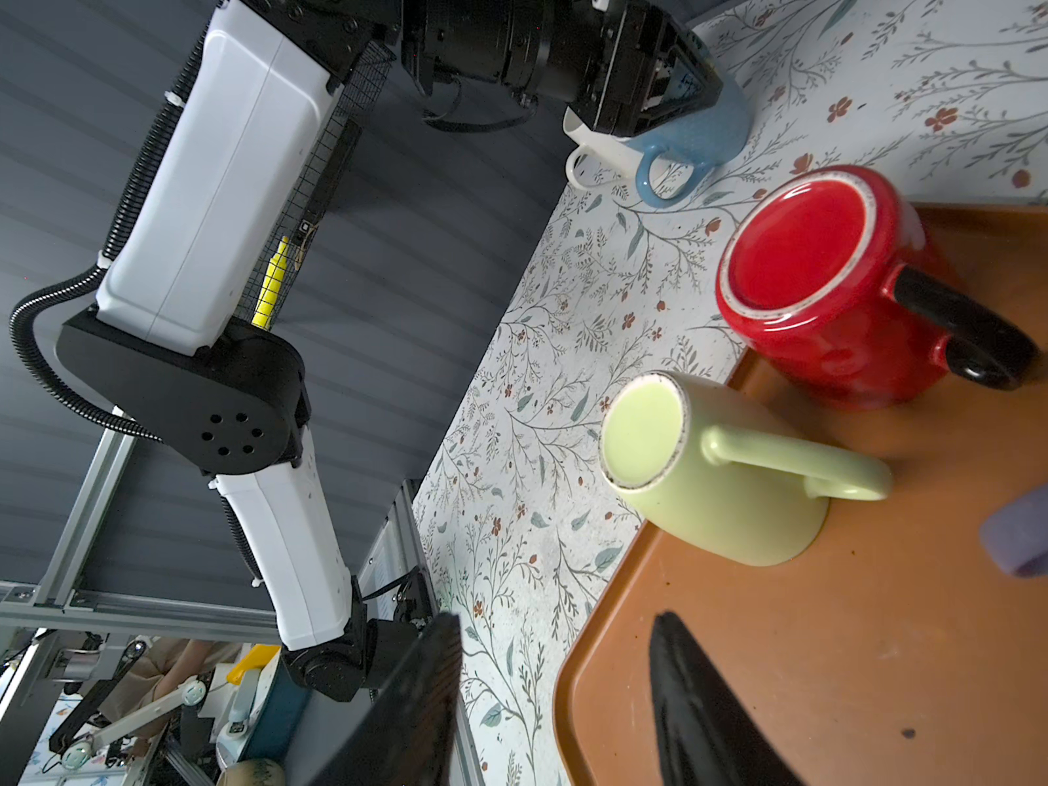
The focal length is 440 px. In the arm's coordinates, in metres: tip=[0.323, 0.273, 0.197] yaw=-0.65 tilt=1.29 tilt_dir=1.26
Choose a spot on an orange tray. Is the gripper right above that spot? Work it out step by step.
Orange tray: at (908, 667)
Where the gripper would land: (873, 690)
Gap right in the picture ≈ 0.017 m
Gap up in the picture ≈ 0.006 m
Picture right, in the arm's axes = (cos(yaw), sin(yaw)) = (cos(-0.65), sin(-0.65)) = (0.796, -0.605)
Picture up, in the arm's axes = (-sin(yaw), cos(yaw)) = (0.605, 0.796)
Move = gap right * picture right + gap up * picture up = 0.017 * (0.796, -0.605) + 0.006 * (0.605, 0.796) = (0.017, -0.006) m
New position = tip + move = (0.323, 0.273) + (0.017, -0.006) = (0.340, 0.267) m
Distance to move = sqrt(0.017^2 + (-0.006)^2) = 0.018 m
Lined up (within 0.02 m)? 0.018 < 0.02, so yes
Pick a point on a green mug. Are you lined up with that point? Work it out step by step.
Green mug: at (703, 460)
Where the gripper would land: (873, 690)
Gap right in the picture ≈ -0.004 m
Gap up in the picture ≈ 0.073 m
Picture right, in the arm's axes = (cos(yaw), sin(yaw)) = (cos(-0.65), sin(-0.65)) = (0.796, -0.605)
Picture up, in the arm's axes = (-sin(yaw), cos(yaw)) = (0.605, 0.796)
Move = gap right * picture right + gap up * picture up = -0.004 * (0.796, -0.605) + 0.073 * (0.605, 0.796) = (0.041, 0.061) m
New position = tip + move = (0.323, 0.273) + (0.041, 0.061) = (0.364, 0.334) m
Distance to move = sqrt(0.041^2 + 0.061^2) = 0.073 m
Lined up (within 0.02 m)? 0.073 >= 0.02, so no
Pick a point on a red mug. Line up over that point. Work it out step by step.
Red mug: at (843, 299)
Where the gripper would land: (873, 690)
Gap right in the picture ≈ 0.067 m (measured in the arm's xy plane; from this camera angle, the point appears left of the landing spot)
Gap up in the picture ≈ 0.112 m
Picture right, in the arm's axes = (cos(yaw), sin(yaw)) = (cos(-0.65), sin(-0.65)) = (0.796, -0.605)
Picture up, in the arm's axes = (-sin(yaw), cos(yaw)) = (0.605, 0.796)
Move = gap right * picture right + gap up * picture up = 0.067 * (0.796, -0.605) + 0.112 * (0.605, 0.796) = (0.121, 0.049) m
New position = tip + move = (0.323, 0.273) + (0.121, 0.049) = (0.444, 0.322) m
Distance to move = sqrt(0.121^2 + 0.049^2) = 0.131 m
Lined up already (within 0.02 m)? 0.131 >= 0.02, so no
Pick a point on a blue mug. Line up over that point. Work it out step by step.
Blue mug: at (703, 137)
Where the gripper would land: (873, 690)
Gap right in the picture ≈ 0.035 m (measured in the arm's xy plane; from this camera angle, the point appears left of the landing spot)
Gap up in the picture ≈ 0.353 m
Picture right, in the arm's axes = (cos(yaw), sin(yaw)) = (cos(-0.65), sin(-0.65)) = (0.796, -0.605)
Picture up, in the arm's axes = (-sin(yaw), cos(yaw)) = (0.605, 0.796)
Move = gap right * picture right + gap up * picture up = 0.035 * (0.796, -0.605) + 0.353 * (0.605, 0.796) = (0.241, 0.260) m
New position = tip + move = (0.323, 0.273) + (0.241, 0.260) = (0.564, 0.533) m
Distance to move = sqrt(0.241^2 + 0.260^2) = 0.355 m
Lined up already (within 0.02 m)? 0.355 >= 0.02, so no
